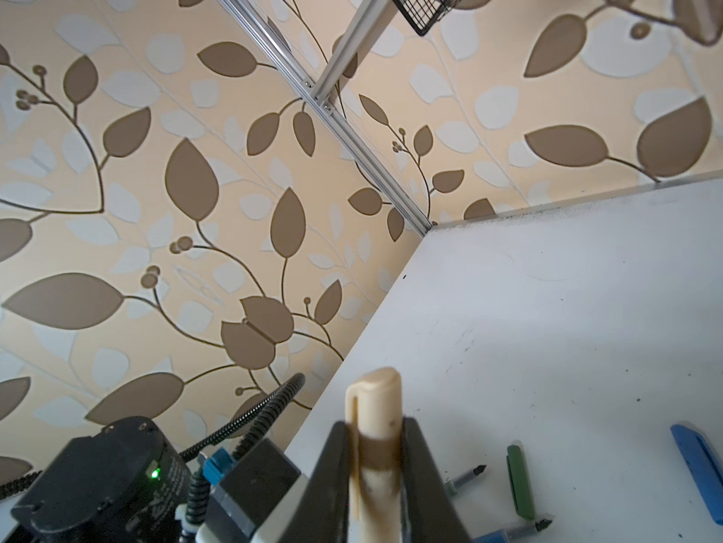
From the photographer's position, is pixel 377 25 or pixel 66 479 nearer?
pixel 66 479

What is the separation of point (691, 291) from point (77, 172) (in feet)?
2.944

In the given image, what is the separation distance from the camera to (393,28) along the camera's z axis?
0.485m

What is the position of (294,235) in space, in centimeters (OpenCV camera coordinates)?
(-15.6, -8.0, 73.0)

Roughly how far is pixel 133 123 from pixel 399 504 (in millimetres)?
762

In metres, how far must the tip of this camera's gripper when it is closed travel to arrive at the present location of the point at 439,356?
0.416

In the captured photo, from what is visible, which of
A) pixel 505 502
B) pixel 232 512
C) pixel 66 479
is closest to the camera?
pixel 232 512

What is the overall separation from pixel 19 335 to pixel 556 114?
0.919 m

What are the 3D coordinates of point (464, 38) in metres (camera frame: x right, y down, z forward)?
(0.150, -0.317, 0.426)

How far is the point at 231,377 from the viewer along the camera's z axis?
67.7 centimetres

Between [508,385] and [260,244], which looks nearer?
[508,385]

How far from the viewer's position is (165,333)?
0.625 m

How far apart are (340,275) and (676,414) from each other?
632mm

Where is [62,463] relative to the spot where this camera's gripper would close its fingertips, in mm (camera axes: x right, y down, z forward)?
(-175, 55, 90)

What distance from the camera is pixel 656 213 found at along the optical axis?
35.9 cm

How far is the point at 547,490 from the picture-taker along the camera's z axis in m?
0.275

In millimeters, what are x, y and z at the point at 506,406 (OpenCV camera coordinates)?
(170, 147, 352)

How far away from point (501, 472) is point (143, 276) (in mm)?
665

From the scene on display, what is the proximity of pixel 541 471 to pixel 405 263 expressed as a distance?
0.616 m

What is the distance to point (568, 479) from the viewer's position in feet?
0.880

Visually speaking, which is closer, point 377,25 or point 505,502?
point 505,502

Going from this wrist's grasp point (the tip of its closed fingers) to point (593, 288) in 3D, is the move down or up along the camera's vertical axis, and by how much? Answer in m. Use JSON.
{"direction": "up", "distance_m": 0.029}

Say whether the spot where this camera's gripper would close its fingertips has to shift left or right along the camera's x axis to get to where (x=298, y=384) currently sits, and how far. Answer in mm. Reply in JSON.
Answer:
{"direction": "left", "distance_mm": 48}

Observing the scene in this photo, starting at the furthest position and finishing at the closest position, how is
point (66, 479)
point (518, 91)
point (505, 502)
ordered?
point (518, 91), point (505, 502), point (66, 479)

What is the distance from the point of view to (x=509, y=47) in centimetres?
39.8

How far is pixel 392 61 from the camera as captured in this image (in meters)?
0.534

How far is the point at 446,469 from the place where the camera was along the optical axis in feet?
1.179
